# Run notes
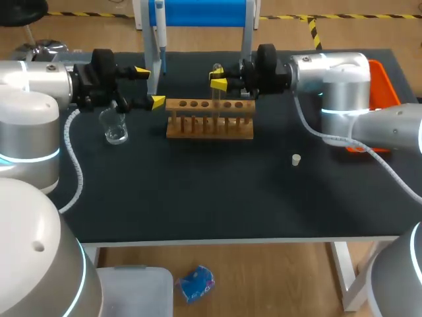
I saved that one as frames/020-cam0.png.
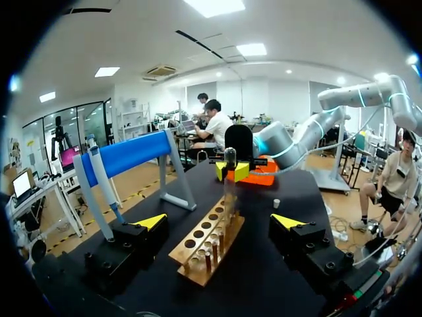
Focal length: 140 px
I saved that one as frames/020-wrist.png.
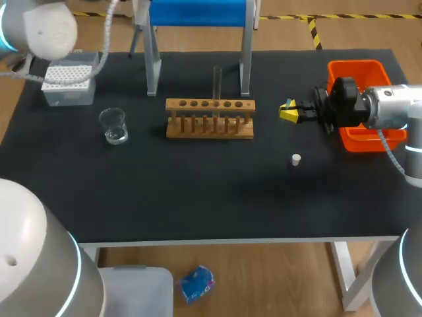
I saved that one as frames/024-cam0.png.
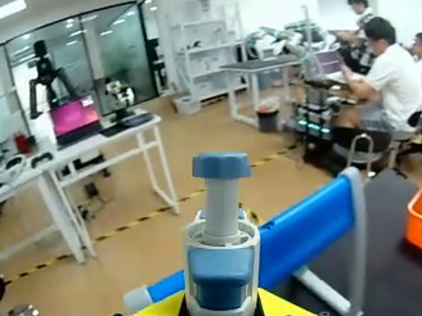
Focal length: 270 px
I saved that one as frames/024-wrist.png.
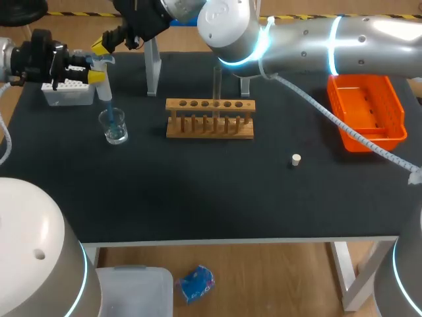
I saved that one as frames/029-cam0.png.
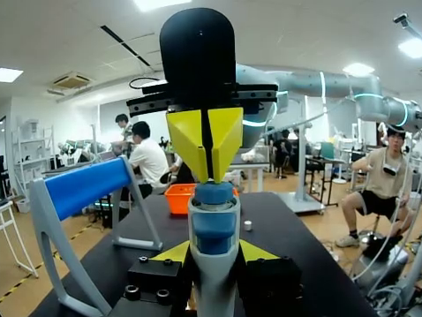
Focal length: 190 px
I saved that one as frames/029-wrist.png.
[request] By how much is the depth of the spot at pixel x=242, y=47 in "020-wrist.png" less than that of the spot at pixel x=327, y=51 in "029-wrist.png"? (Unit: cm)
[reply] 39
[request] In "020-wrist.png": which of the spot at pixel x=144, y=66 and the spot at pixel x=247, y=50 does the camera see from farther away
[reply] spot at pixel x=144, y=66
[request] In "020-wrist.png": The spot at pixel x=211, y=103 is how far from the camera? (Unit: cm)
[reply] 202
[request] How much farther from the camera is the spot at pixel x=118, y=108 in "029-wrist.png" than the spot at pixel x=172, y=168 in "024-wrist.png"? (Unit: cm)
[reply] 290
